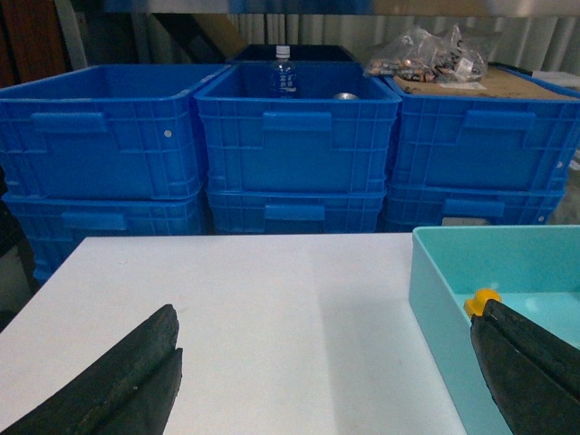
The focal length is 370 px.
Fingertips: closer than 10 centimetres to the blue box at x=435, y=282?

No.

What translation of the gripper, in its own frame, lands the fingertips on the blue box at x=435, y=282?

Right 12.8 centimetres; down 16.1 centimetres; forward 20.9 centimetres.

